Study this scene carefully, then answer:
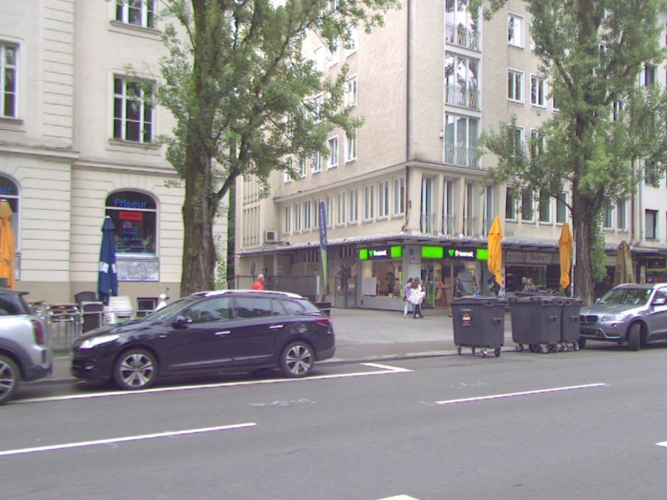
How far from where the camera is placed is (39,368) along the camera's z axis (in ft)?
27.9

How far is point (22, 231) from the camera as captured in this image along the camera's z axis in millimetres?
19303

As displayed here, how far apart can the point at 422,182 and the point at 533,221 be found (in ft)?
23.8

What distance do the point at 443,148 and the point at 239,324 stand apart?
2073 cm

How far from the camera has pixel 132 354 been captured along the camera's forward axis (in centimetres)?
953

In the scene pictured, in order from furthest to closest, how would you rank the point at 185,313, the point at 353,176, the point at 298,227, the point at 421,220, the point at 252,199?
the point at 252,199, the point at 298,227, the point at 353,176, the point at 421,220, the point at 185,313

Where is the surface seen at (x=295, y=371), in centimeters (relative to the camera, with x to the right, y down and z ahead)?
(-66, 201, 1062)

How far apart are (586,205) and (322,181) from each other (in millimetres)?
15530

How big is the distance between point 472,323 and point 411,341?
191cm

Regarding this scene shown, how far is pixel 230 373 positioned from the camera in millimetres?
10329

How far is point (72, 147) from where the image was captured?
19.9 metres

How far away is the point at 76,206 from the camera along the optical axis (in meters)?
21.4

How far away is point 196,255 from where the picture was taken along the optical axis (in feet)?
50.8

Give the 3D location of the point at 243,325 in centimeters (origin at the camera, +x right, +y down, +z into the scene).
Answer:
(-148, 119, 1021)

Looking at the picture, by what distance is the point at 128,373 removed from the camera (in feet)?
30.9

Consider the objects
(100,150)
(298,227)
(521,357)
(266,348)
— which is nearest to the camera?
(266,348)

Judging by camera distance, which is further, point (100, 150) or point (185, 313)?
point (100, 150)

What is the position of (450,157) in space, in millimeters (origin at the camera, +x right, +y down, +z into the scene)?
(5539, -4185, 29253)

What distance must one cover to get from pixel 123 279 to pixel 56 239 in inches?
115

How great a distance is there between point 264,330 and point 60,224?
12179mm

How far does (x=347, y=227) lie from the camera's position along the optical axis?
32687 millimetres

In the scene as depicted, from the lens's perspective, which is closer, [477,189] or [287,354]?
[287,354]

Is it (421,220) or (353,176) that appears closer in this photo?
(421,220)
